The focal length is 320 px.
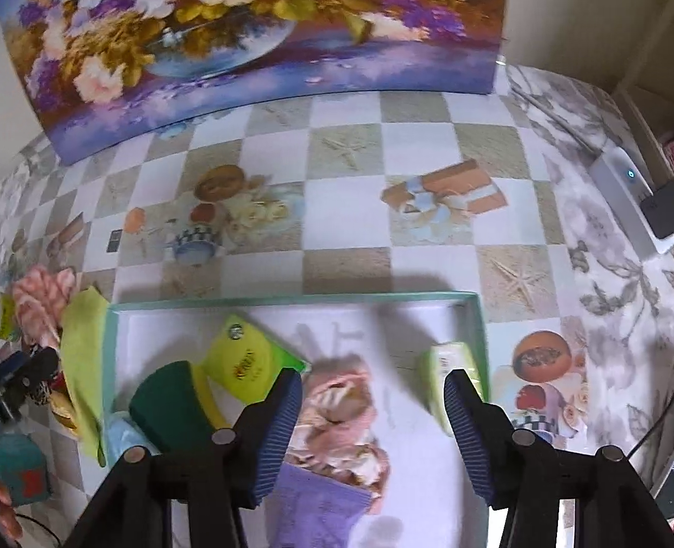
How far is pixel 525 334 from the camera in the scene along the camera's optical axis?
0.679 ft

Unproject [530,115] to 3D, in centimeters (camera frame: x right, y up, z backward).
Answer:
(20.0, 17.3, -26.4)

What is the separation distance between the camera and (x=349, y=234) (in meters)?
0.25

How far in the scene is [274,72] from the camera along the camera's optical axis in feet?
0.90

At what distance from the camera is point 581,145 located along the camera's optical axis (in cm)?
24.9

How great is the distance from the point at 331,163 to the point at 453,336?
0.17 meters

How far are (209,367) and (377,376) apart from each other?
0.385 feet

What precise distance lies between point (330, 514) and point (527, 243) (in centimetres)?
24.8

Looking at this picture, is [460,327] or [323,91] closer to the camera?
[460,327]

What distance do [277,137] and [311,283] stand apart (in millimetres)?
151

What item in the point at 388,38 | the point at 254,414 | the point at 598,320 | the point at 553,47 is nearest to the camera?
the point at 254,414

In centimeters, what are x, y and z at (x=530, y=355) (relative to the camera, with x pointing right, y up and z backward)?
(14.4, -6.0, -20.2)

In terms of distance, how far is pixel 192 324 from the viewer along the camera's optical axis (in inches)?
9.36

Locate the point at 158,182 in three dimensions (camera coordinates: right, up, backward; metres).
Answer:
(-0.192, 0.098, -0.293)

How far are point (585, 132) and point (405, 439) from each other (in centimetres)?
36.6

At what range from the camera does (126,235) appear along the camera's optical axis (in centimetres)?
28.0

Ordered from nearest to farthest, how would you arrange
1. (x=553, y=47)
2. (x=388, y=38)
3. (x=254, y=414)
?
(x=254, y=414) < (x=388, y=38) < (x=553, y=47)

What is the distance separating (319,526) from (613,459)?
181 mm

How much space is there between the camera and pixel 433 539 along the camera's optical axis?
16.7cm

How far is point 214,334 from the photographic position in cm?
23.3

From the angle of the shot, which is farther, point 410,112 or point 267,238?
point 410,112

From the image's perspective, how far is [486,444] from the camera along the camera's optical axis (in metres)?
0.07

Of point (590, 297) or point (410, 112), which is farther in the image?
point (410, 112)
